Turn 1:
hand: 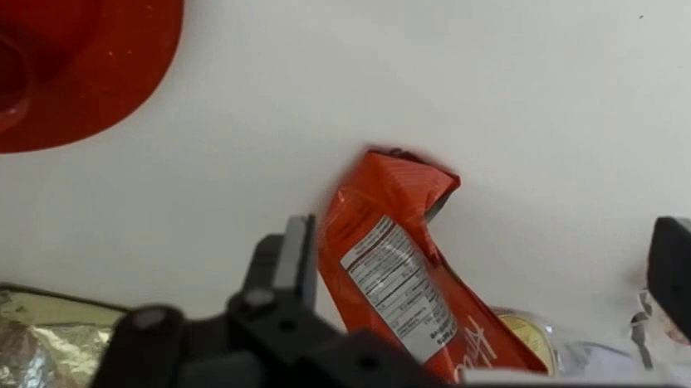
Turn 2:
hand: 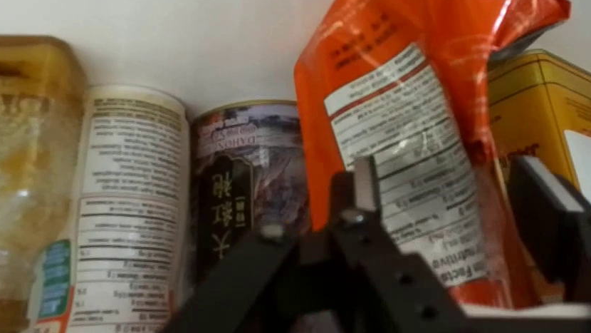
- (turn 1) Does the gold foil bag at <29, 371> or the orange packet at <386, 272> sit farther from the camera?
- The gold foil bag
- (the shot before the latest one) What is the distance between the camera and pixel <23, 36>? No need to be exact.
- About 29 cm
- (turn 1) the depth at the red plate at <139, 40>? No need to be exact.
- About 29 cm
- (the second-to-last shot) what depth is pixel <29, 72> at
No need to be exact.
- About 28 cm
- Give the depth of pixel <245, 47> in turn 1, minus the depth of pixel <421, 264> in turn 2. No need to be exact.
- 20 cm
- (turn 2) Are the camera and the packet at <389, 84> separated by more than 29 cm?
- No
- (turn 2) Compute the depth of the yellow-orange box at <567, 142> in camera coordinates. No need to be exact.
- About 23 cm
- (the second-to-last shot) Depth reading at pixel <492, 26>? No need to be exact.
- About 29 cm
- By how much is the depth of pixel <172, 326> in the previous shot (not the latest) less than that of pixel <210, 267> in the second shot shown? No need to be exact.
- 16 cm
